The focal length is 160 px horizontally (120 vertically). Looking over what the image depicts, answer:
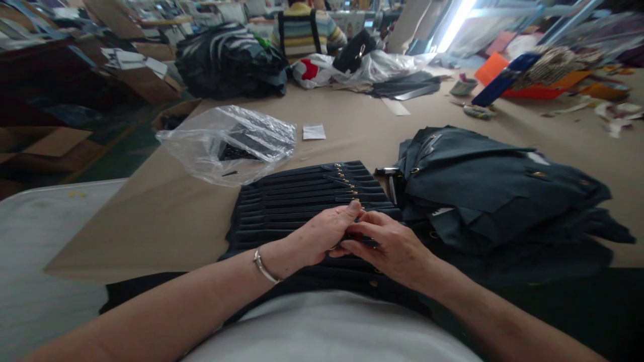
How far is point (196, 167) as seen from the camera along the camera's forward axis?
1.288 ft

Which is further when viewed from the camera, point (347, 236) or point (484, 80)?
point (484, 80)

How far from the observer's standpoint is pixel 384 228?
20.0cm

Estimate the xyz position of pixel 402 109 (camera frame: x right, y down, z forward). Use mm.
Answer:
(319, -395, 637)

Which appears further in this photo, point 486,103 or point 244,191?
point 486,103

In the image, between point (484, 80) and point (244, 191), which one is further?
point (484, 80)

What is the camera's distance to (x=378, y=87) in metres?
0.74

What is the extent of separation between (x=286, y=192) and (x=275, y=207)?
47 millimetres

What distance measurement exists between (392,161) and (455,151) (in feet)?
0.47

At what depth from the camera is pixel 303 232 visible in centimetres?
19.2

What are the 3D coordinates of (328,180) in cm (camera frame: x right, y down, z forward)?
(1.2, -0.7, 35.9)

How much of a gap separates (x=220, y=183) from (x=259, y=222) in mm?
195

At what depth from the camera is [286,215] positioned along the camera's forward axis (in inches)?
12.03

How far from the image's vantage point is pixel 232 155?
0.48m

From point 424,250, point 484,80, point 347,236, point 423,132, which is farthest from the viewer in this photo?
point 484,80

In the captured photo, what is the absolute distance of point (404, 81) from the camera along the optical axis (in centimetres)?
76.0

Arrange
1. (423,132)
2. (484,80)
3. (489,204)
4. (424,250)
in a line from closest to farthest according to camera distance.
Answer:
(424,250), (489,204), (423,132), (484,80)

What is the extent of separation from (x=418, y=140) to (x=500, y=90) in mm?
526

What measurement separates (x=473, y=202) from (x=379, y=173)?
19.8 centimetres

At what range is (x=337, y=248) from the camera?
21.6 cm

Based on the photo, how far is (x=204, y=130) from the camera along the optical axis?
0.33 m

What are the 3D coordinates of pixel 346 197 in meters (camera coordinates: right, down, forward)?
(0.047, 0.040, 0.333)

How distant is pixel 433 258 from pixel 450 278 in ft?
0.08
